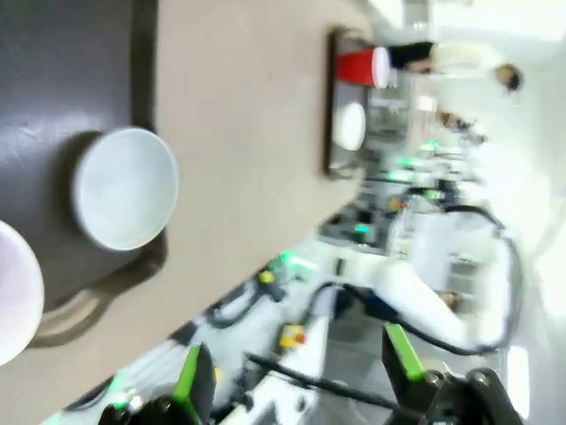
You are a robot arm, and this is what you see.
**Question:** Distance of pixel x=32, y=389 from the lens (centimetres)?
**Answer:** 24.2 cm

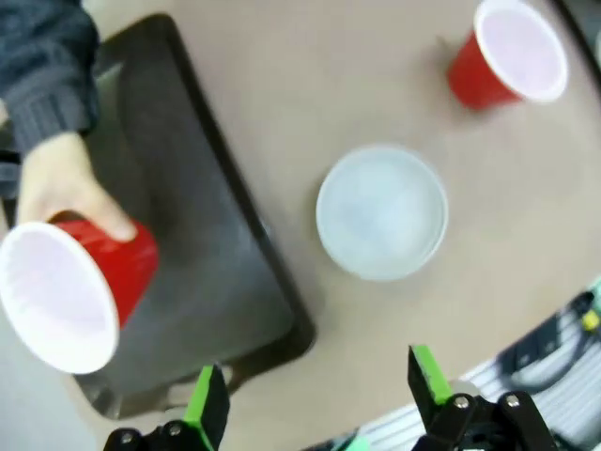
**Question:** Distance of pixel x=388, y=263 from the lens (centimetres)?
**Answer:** 33.8 cm

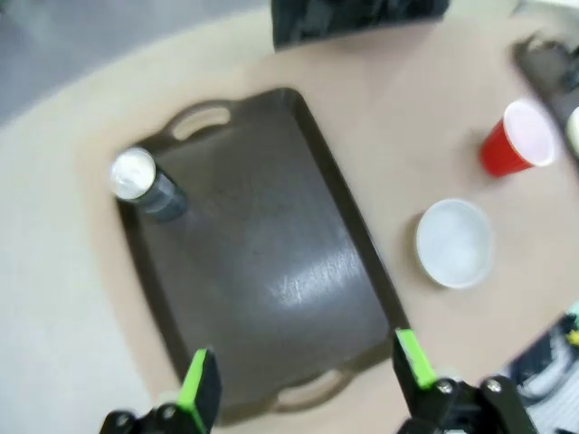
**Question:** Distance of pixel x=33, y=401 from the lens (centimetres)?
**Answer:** 33.9 cm

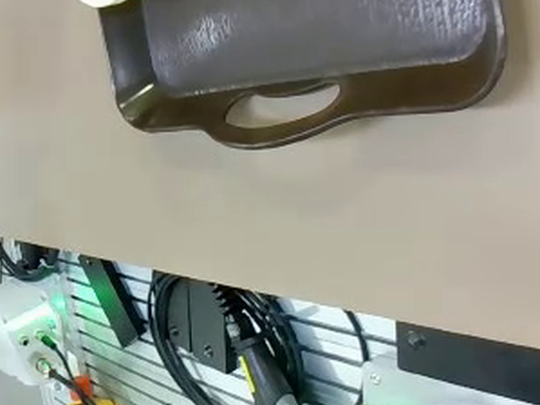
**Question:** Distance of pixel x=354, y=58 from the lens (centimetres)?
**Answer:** 33.1 cm

